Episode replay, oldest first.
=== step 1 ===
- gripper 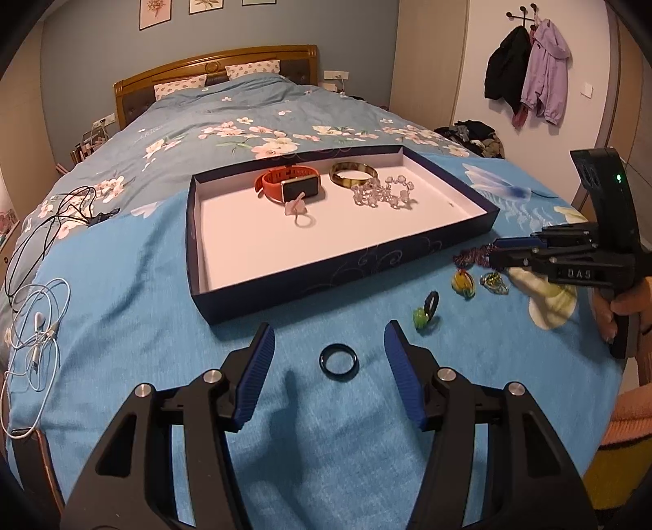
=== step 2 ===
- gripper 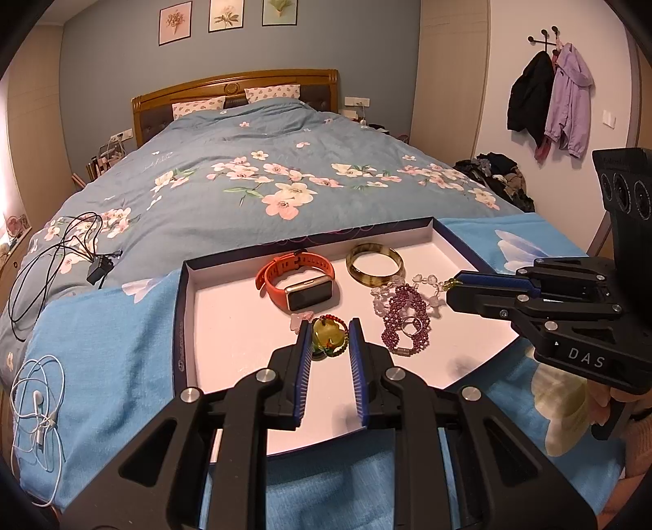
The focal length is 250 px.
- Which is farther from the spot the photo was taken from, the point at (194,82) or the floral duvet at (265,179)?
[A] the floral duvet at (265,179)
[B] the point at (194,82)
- [B]
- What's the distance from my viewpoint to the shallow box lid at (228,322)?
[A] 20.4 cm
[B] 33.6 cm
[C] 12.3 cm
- [A]
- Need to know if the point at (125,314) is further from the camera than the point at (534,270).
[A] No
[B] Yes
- [B]
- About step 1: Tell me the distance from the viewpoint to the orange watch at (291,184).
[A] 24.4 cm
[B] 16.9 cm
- [A]
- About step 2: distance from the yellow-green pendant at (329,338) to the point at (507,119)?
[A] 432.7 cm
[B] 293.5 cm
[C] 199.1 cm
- [C]
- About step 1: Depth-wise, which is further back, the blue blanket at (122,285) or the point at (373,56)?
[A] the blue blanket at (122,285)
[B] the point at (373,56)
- [B]
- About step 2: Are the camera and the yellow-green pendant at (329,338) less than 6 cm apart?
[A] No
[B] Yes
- [A]
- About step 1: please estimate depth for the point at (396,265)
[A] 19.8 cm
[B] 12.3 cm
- [A]
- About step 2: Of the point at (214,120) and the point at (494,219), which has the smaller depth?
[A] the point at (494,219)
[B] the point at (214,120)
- [A]
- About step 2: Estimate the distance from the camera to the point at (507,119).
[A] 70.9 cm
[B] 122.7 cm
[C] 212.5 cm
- [B]
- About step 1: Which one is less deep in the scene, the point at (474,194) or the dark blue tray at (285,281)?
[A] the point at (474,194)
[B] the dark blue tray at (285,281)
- [B]
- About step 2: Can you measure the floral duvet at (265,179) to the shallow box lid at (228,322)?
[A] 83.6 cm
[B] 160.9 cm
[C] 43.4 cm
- [C]
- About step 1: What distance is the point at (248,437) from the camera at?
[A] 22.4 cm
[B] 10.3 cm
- [B]
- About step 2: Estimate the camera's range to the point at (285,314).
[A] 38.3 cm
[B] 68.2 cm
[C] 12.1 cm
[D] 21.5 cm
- [D]
